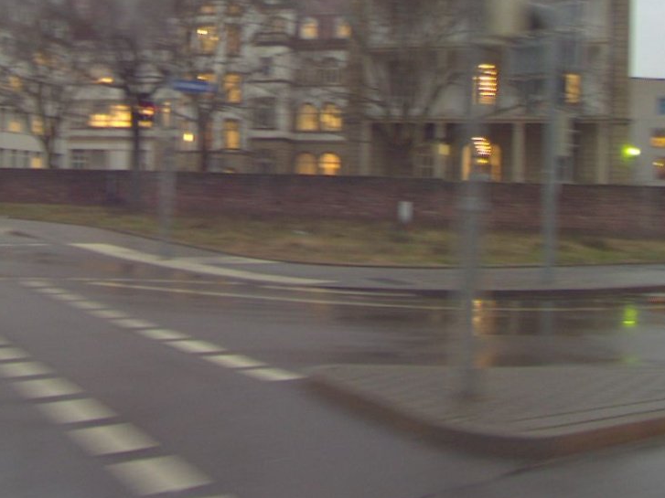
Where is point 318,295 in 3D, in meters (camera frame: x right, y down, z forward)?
(-0.24, 0.67, 14.01)

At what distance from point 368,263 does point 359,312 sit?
694 cm

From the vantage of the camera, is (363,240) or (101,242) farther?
(363,240)

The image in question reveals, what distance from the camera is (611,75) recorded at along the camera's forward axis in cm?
5563

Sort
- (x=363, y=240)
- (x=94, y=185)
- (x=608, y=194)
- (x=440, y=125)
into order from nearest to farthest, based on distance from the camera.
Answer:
(x=363, y=240) < (x=608, y=194) < (x=94, y=185) < (x=440, y=125)

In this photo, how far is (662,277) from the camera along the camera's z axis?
2017 centimetres

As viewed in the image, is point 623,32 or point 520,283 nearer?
point 520,283

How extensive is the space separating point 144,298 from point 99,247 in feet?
23.9

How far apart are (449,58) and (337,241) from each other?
31705 mm

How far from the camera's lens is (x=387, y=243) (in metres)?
21.4

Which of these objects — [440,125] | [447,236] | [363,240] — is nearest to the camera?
[363,240]

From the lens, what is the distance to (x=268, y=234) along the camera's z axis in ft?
70.9

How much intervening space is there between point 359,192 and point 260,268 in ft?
104

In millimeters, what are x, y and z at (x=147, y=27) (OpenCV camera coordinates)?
(-7187, -8386, 34838)

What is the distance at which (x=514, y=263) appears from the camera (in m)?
21.0

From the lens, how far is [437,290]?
1620 centimetres

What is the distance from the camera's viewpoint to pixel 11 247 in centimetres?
1766

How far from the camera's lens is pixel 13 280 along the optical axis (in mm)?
12340

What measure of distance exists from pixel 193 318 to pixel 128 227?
13885mm

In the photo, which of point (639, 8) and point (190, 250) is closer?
point (190, 250)

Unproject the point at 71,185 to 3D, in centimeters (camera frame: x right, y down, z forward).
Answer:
(-1577, -359, 5372)

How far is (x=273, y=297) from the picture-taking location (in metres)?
12.8

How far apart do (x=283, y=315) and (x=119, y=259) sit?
657 cm
